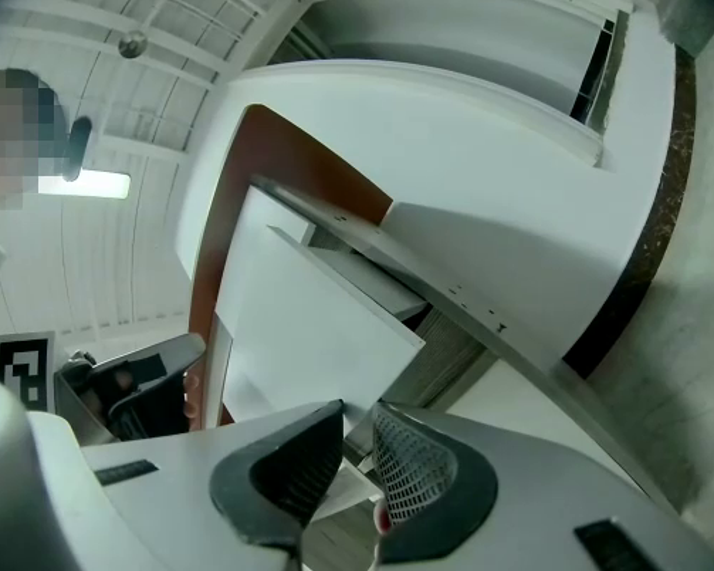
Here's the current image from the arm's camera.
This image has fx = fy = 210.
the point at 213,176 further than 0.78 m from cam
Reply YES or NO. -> YES
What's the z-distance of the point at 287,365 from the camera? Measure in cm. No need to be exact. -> 12 cm
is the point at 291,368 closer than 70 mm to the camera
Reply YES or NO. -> NO
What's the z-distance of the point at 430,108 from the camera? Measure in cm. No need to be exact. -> 52 cm
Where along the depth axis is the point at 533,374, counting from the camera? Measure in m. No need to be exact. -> 0.12 m
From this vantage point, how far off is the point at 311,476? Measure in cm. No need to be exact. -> 7 cm
